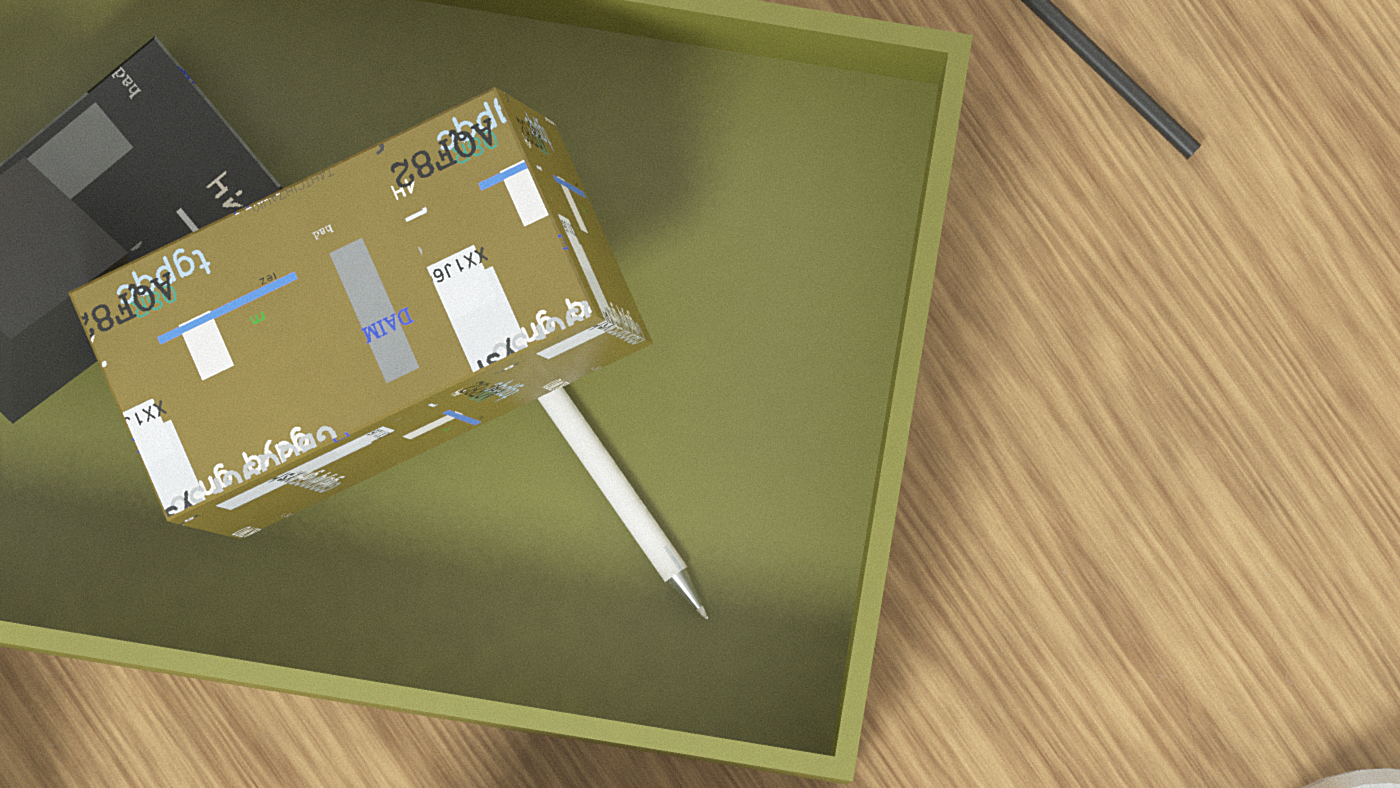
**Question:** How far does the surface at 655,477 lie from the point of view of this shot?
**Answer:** The camera is 1.80m from the surface at 655,477.

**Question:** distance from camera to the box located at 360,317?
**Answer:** 1.69m.

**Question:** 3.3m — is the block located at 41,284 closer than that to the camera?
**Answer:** yes

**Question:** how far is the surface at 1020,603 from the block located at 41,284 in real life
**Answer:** Around 0.29m.

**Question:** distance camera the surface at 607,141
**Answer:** Approximately 1.81m.

